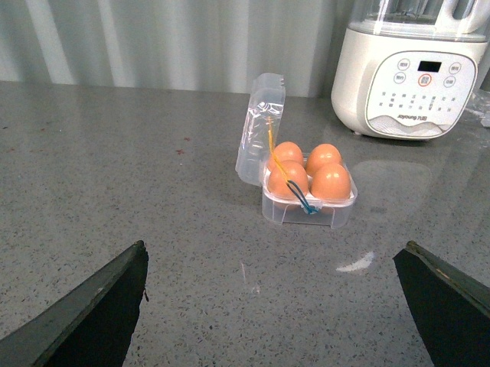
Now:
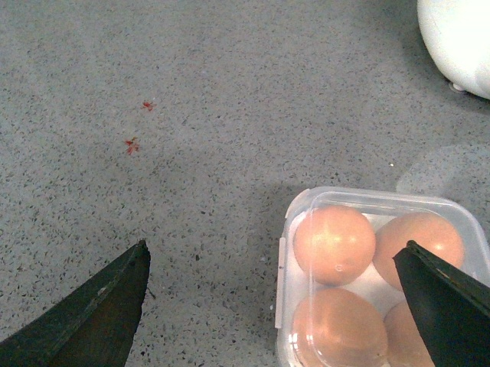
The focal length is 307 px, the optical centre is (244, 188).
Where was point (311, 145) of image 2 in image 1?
hidden
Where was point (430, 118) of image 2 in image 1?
[342, 144]
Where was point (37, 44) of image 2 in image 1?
[121, 119]
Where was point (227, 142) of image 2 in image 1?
[232, 151]
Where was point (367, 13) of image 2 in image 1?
[307, 108]
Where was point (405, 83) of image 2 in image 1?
[329, 133]
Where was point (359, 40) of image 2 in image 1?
[303, 118]
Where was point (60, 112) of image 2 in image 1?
[139, 141]
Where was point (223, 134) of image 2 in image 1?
[229, 149]
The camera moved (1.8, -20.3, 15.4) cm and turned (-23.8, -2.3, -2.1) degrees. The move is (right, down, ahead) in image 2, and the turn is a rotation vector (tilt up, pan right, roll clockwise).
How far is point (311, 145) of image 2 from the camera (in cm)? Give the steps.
In image 1: hidden, so can't triangulate
Depth ≈ 25.3 cm
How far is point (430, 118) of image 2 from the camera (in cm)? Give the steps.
In image 1: (342, 144)
Lens distortion: small
Without the rotation = (342, 144) rotated by (23.8, 2.3, 2.1) degrees = (378, -1)
Parallax in y = -1 - 118 = -119 px
Pixels from centre = -1 - 188 = -189 px
Depth = (focal length · move down - pixels from centre · move ahead) / parallax = (307 · (-20.3) - (-189) · 15.4) / (-119) = (-6232.1 - (-2910.6)) / (-119) = -3321.5 / (-119) = 27.9 cm
